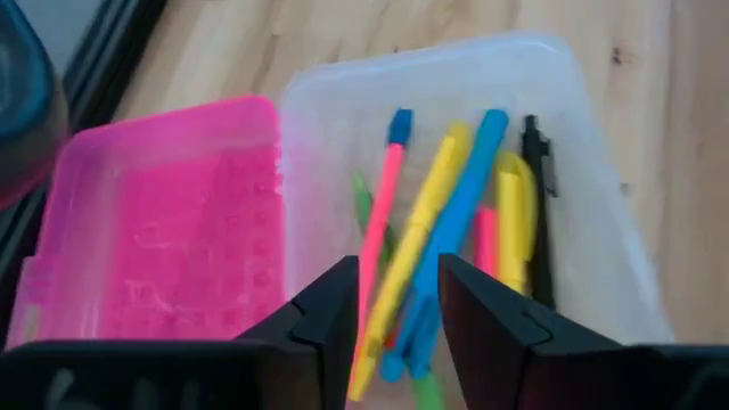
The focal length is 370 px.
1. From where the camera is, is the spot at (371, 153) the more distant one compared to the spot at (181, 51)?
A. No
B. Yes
A
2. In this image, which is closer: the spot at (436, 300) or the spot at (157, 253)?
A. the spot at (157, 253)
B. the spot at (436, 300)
B
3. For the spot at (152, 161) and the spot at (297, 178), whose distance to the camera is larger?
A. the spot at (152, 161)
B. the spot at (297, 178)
A
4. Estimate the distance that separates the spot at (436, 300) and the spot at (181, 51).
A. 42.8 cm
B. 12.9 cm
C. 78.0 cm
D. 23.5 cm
D
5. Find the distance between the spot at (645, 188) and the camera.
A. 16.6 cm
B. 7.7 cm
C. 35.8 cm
A
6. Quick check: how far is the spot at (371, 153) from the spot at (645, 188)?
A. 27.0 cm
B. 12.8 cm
B
